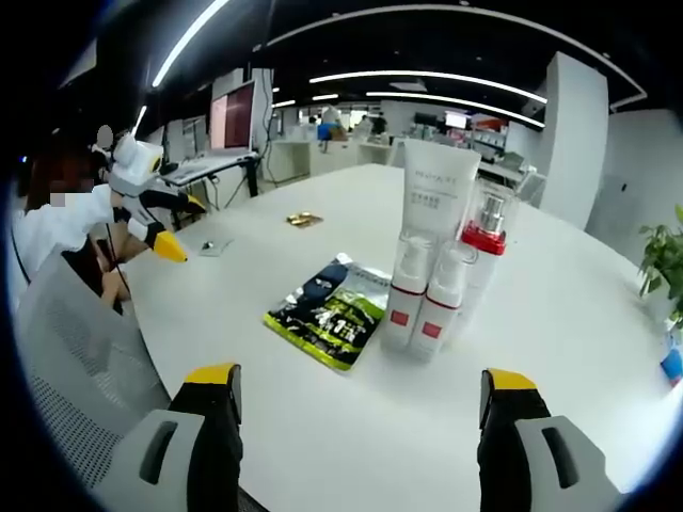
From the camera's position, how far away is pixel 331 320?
24.1cm

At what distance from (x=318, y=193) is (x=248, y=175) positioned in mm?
353

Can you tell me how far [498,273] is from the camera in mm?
332

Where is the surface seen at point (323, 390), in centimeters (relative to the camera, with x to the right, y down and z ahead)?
(-2.8, 11.1, 17.6)

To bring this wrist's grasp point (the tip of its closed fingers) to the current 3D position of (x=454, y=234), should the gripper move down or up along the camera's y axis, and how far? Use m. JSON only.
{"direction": "up", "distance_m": 0.081}

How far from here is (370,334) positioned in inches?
8.96

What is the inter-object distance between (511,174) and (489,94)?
331.6cm

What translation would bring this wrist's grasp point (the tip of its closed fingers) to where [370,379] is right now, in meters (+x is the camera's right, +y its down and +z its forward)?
(0.003, 0.049, 0.060)

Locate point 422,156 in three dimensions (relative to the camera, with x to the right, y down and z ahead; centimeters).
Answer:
(5.1, -8.4, 15.3)

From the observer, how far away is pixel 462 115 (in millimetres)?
3871

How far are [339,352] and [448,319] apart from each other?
0.355 ft

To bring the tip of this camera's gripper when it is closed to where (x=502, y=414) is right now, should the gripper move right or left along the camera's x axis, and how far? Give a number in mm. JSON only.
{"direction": "right", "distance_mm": 43}

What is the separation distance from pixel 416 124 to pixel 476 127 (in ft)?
4.844

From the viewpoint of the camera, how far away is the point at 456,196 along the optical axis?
0.154 m

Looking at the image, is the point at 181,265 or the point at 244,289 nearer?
the point at 244,289

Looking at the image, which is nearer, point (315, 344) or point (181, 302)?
point (315, 344)

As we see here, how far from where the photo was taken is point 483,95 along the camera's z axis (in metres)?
3.451

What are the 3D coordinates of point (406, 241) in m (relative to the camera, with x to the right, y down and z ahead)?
(0.037, -0.017, 0.160)

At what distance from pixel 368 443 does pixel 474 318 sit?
0.195 m

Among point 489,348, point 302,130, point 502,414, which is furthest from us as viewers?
point 302,130

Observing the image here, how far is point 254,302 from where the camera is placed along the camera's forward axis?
26.2 cm

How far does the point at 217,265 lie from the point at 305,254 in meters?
0.155

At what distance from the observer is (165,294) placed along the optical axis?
0.839 feet

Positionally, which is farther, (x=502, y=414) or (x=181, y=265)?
(x=181, y=265)

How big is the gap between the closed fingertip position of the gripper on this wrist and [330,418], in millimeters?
82

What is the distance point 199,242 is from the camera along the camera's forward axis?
38.8cm

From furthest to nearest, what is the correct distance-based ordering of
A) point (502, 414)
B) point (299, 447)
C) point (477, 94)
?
point (477, 94), point (299, 447), point (502, 414)
